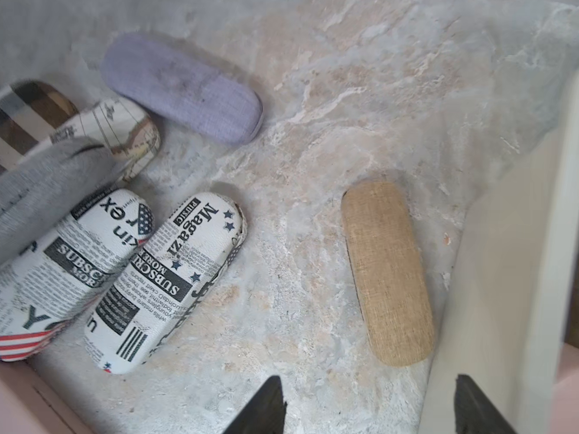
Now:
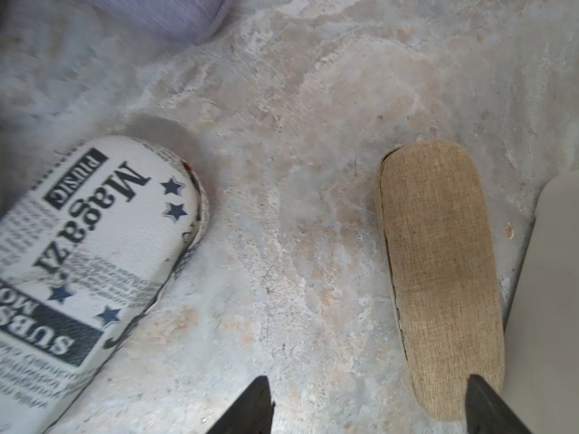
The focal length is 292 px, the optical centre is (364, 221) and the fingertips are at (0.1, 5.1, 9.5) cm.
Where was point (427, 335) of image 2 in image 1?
[369, 298]
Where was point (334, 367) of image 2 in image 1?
[319, 329]
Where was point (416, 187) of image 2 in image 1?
[359, 207]
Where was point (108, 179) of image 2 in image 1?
[200, 211]
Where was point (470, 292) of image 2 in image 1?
[397, 270]
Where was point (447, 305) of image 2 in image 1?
[382, 279]
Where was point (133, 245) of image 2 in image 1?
[208, 242]
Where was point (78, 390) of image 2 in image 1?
[178, 318]
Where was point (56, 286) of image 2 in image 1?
[175, 261]
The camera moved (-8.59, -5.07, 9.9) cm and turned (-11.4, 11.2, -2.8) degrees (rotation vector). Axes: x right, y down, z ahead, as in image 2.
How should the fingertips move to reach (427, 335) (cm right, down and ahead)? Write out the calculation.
In image 1: (369, 298)
Lens distortion: small
Without the rotation = (369, 298) rotated by (11.4, -11.2, 2.8) degrees = (310, 238)
Parallax in x = 310 − 427 = -117 px
Pixels from centre = 310 − 364 = -54 px
Depth = (focal length × move right − pixels from centre × move ahead) / parallax = (292 × (-8.59) − (-54) × 9.9) / (-117) = (-2508.28 − (-534.6)) / (-117) = -1973.68 / (-117) = 16.9 cm
Right of the camera ≈ 3.7 cm
Down from the camera ≈ 6.1 cm
From the fingertips = (right, down, depth) − fingertips = (3.7, 6.1, 16.9) − (0.1, 5.1, 9.5) = (3.6, 1.0, 7.4) cm
Between the fingers? no
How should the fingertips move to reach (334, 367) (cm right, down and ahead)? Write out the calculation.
In image 1: (319, 329)
Lens distortion: small
Without the rotation = (319, 329) rotated by (11.4, -11.2, 2.8) degrees = (258, 267)
Parallax in y = 267 − 367 = -100 px
Pixels from centre = 267 − 221 = 46 px
Depth = (focal length × move down − pixels from centre × move ahead) / parallax = (292 × (-5.07) − 46 × 9.9) / (-100) = (-1480.44 − 455.4) / (-100) = -1935.84 / (-100) = 19.4 cm
Right of the camera ≈ -2.0 cm
Down from the camera ≈ 9.0 cm
From the fingertips = (right, down, depth) − fingertips = (-2.0, 9.0, 19.4) − (0.1, 5.1, 9.5) = (-2.1, 3.9, 9.9) cm
Between the fingers? no
